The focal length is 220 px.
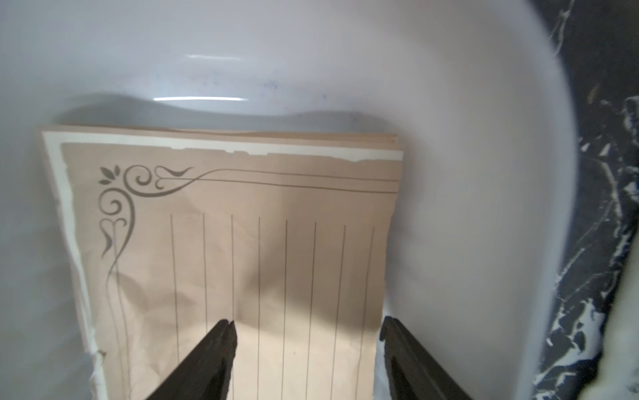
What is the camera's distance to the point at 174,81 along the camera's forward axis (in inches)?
3.55

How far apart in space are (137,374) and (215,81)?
13.8cm

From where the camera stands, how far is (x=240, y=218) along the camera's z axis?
3.84 inches

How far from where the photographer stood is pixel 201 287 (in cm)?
10.3

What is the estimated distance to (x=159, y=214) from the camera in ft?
0.320

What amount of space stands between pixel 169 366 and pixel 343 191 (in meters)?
0.117

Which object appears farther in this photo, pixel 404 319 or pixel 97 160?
pixel 404 319

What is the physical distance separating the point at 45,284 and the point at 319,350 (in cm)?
13.1

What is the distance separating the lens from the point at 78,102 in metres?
0.088

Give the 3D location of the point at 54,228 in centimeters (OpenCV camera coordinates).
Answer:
(-11.3, 1.0, 9.8)

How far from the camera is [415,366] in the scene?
0.219 ft

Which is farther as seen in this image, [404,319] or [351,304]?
[404,319]

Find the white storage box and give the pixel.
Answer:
(277, 51)

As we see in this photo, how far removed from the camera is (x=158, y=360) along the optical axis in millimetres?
111

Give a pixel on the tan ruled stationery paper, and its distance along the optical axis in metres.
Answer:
(248,221), 0.098 metres

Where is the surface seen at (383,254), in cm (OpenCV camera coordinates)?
(3.2, 2.1, 9.7)

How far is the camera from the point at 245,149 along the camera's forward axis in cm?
9.1

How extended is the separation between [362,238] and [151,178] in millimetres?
92

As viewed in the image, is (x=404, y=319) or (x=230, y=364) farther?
(x=404, y=319)
